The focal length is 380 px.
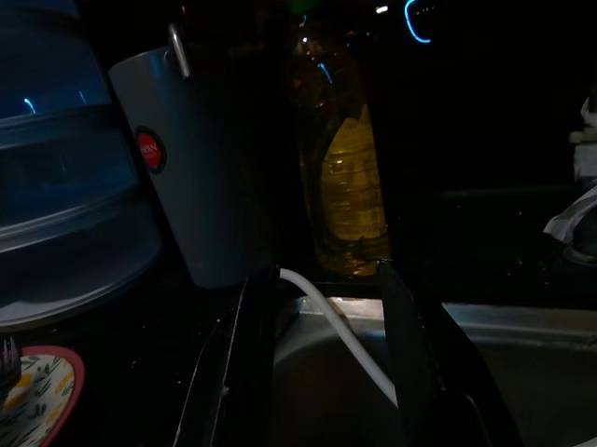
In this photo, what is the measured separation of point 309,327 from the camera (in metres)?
0.361

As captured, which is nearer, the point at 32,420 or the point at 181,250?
the point at 32,420

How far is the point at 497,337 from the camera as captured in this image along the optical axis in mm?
295

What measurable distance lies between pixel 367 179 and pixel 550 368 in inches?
8.07

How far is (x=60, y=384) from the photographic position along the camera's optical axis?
0.268 meters

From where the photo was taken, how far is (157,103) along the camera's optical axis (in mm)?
348

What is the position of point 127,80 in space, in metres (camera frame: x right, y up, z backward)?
(-0.159, 0.123, -0.350)

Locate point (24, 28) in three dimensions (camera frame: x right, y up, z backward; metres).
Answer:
(-0.294, 0.199, -0.408)

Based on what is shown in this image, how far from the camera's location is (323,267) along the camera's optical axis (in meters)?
0.405

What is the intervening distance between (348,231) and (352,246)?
0.016m

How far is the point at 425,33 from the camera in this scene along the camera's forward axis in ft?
1.096

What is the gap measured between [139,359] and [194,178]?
17.1cm

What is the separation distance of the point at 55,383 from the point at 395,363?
0.285m

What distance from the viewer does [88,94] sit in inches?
19.04

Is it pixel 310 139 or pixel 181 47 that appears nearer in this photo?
pixel 181 47

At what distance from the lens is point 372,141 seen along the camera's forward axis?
341 mm

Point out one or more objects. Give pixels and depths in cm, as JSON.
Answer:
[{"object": "grey cup", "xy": [201, 157], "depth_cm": 36.3}, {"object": "yellow bottle", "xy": [352, 187], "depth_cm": 36.5}]

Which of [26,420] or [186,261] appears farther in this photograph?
[186,261]
